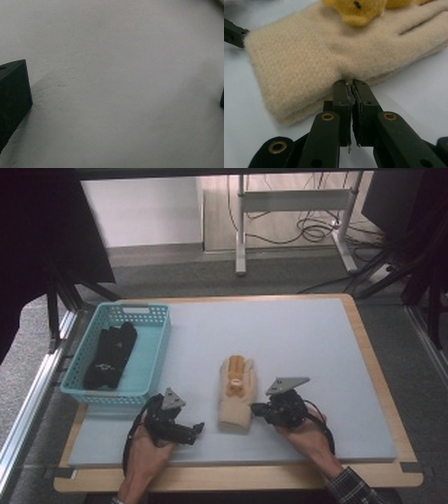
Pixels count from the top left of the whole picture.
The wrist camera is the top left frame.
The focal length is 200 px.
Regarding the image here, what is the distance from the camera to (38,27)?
11.5cm

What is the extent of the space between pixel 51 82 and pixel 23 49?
0.026 metres

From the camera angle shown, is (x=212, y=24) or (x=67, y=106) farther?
(x=212, y=24)

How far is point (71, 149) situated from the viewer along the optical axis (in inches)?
3.60

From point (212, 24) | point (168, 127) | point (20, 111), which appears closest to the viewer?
point (20, 111)

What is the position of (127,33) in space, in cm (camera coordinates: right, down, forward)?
(0.9, -3.0, 11.5)

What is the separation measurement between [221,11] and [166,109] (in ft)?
0.248

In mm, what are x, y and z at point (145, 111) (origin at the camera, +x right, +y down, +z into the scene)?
(16, 13, 98)

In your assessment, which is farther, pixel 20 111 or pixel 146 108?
pixel 146 108

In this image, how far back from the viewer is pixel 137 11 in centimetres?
12.1

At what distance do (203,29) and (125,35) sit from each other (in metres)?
0.047

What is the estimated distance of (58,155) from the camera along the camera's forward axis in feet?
0.296

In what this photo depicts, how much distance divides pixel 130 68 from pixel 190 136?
4.4 cm

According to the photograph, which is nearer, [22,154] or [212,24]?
[22,154]

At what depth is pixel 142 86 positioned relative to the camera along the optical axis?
0.103 meters

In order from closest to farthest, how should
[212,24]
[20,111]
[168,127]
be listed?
[20,111]
[168,127]
[212,24]

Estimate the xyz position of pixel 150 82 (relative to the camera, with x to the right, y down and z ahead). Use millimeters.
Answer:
(20, -1, 104)

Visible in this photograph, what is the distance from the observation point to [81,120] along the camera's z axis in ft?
0.316

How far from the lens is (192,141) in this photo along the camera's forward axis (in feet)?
0.306

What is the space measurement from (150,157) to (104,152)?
0.068 ft

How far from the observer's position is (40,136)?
0.306ft

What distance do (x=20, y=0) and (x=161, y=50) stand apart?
0.091 metres

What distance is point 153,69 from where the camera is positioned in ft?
0.351
